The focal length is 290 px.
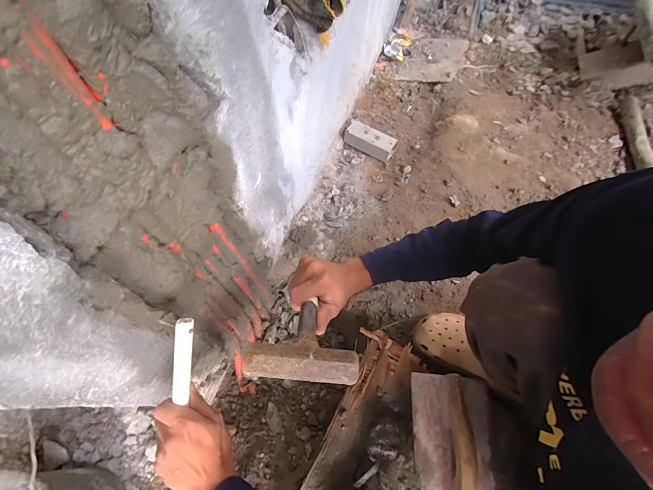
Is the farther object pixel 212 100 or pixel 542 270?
pixel 212 100

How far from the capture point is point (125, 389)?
1.169 feet

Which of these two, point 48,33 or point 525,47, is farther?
point 525,47

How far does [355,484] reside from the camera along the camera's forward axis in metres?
0.505

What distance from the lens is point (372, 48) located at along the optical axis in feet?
3.494

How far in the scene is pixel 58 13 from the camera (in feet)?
0.684

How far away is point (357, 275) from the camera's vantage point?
42.5cm

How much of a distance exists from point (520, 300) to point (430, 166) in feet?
2.472

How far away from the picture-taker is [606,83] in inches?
40.18

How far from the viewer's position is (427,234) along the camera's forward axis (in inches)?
17.73

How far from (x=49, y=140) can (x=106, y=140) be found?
45mm

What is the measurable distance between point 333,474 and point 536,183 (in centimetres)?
94.6

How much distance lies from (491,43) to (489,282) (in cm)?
135.6

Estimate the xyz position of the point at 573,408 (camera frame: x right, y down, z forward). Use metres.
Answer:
(0.213, 0.141, 0.247)

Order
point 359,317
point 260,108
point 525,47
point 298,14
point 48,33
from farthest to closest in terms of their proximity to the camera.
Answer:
point 525,47, point 359,317, point 298,14, point 260,108, point 48,33

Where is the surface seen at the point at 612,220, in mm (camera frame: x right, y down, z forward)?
(226, -20, 226)

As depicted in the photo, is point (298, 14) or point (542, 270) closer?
point (542, 270)

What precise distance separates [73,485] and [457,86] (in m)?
1.460

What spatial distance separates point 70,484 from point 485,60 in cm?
168.9

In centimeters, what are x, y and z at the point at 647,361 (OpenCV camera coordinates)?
(7.9, 2.9, 7.0)

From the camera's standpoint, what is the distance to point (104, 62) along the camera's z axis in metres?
0.250

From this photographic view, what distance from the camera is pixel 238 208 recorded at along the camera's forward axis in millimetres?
507

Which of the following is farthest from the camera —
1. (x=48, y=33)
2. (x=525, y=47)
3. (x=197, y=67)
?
(x=525, y=47)
